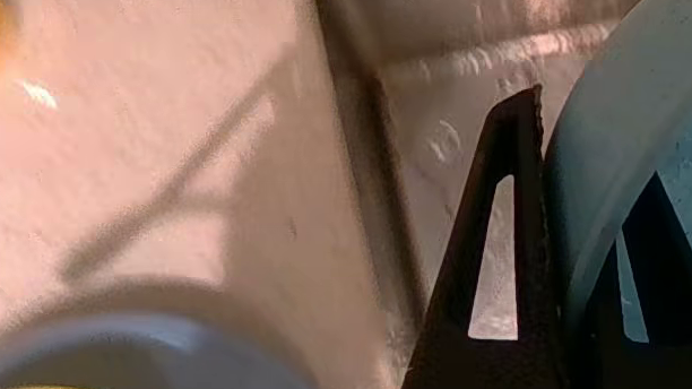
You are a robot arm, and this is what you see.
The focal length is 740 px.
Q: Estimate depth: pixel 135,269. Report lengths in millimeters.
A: 335
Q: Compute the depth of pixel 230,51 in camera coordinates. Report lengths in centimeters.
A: 34.1
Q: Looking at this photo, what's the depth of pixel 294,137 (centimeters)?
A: 33.8
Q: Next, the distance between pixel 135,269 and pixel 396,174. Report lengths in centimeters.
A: 11.9
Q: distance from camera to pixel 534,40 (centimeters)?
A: 34.7
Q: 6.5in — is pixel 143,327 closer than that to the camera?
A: Nope
